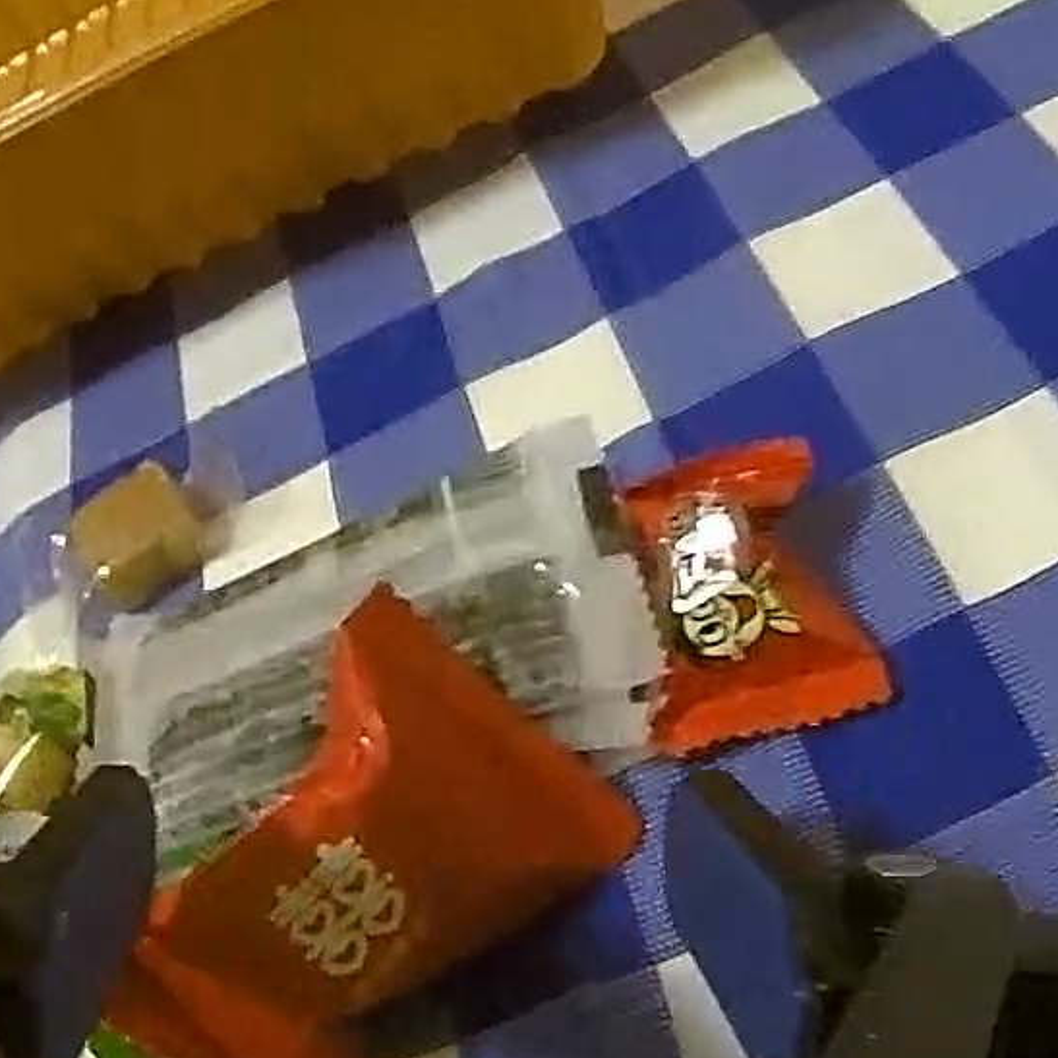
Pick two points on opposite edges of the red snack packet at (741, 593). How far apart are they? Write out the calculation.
True size ≈ 3.9 cm
Edge pixels: (707, 457), (775, 729)
Size in the image = √((775 − 707)² + (729 − 457)²) = 280 px
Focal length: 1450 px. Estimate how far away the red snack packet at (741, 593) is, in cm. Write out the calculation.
Distance from the camera = focal length × true size ÷ size in the image = 1450 × 3.9 ÷ 280 = 20.2 cm
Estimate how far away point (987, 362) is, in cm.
20.7
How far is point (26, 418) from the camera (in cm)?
31.6
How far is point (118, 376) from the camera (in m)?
0.308
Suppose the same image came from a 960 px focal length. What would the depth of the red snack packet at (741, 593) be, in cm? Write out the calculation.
Distance from the camera = focal length × true size ÷ size in the image = 960 × 3.9 ÷ 280 = 13.4 cm
